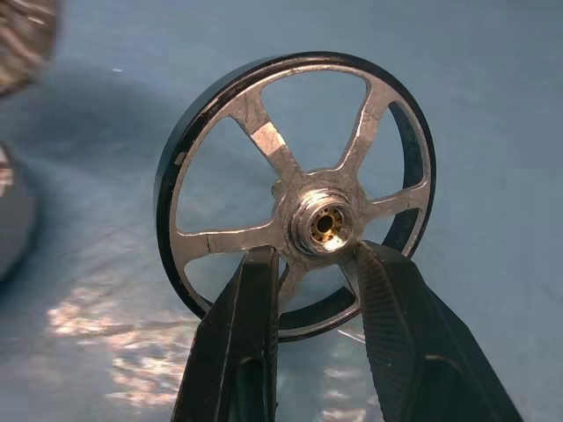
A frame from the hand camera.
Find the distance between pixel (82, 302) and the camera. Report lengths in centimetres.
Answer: Somewhere near 14.7 cm.
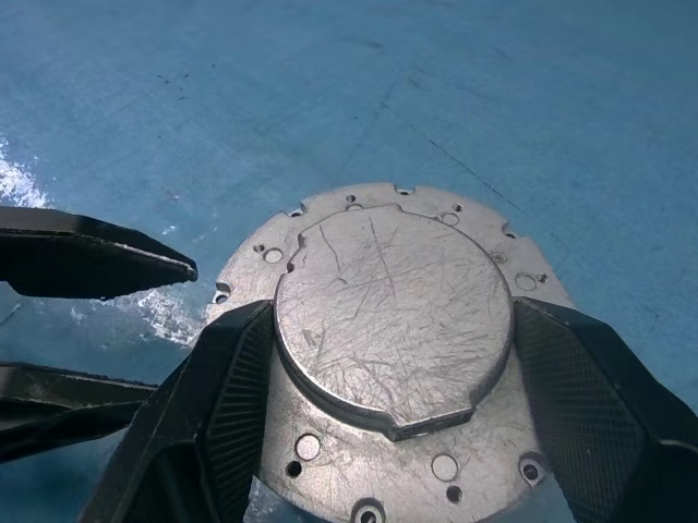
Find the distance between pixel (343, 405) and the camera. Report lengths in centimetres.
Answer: Somewhere near 8.6 cm.
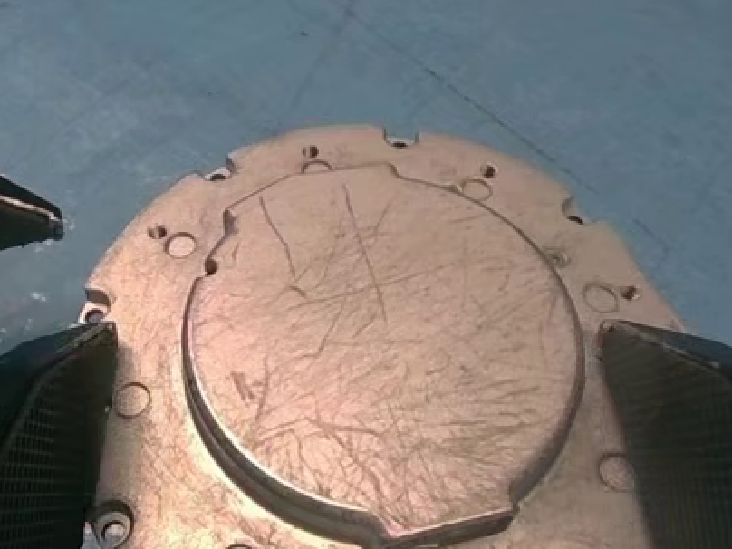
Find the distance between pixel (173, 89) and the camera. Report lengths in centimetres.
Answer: Somewhere near 21.4 cm.
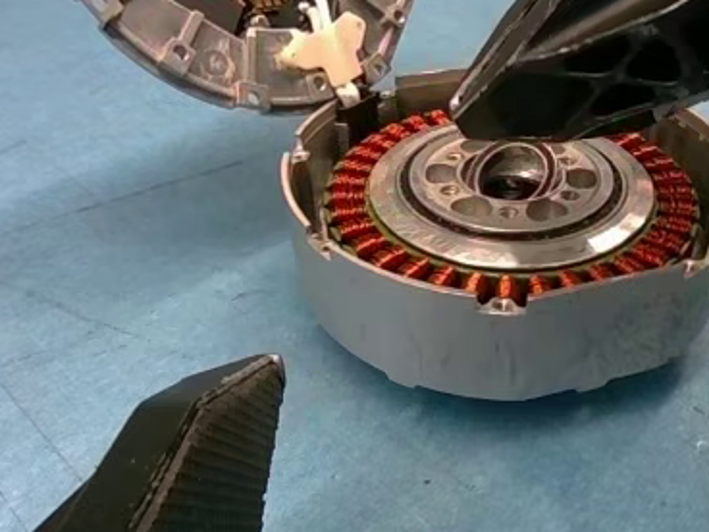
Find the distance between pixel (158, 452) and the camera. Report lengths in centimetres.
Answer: Somewhere near 7.8 cm.
